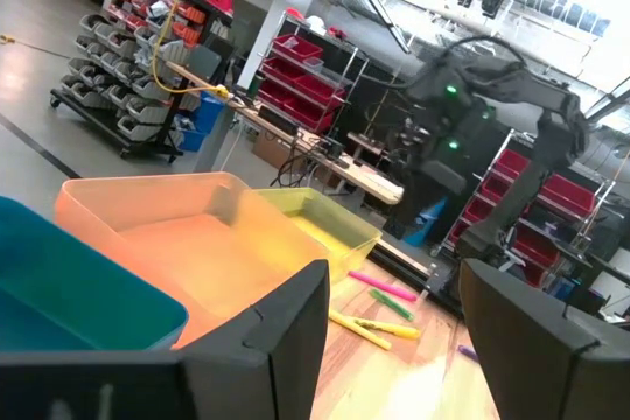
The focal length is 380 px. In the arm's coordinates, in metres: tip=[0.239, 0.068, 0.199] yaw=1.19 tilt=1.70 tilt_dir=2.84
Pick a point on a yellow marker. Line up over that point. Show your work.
Yellow marker: at (387, 345)
Going straight down, the gripper lands: below the picture
Gap right in the picture ≈ 0.133 m
Gap up in the picture ≈ 0.355 m
Picture right, in the arm's axes = (cos(yaw), sin(yaw)) = (cos(1.19), sin(1.19)) = (0.372, 0.928)
Picture up, in the arm's axes = (-sin(yaw), cos(yaw)) = (-0.928, 0.372)
Move = gap right * picture right + gap up * picture up = 0.133 * (0.372, 0.928) + 0.355 * (-0.928, 0.372) = (-0.280, 0.255) m
New position = tip + move = (0.239, 0.068) + (-0.280, 0.255) = (-0.041, 0.323) m
Distance to move = sqrt((-0.280)^2 + 0.255^2) = 0.379 m
Lined up before the move (within 0.02 m)? 0.379 >= 0.02, so no
